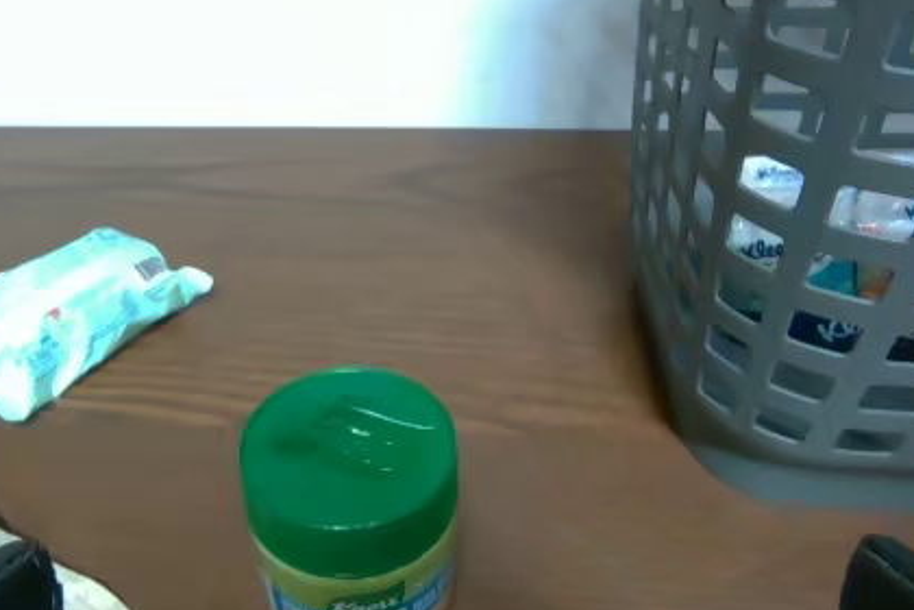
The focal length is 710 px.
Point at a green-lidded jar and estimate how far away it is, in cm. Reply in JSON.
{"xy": [351, 484], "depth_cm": 20.0}
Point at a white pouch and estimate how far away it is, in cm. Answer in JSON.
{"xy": [35, 323], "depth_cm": 34.0}
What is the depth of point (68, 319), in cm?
34.9
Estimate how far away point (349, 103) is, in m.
0.608
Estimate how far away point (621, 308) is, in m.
0.405
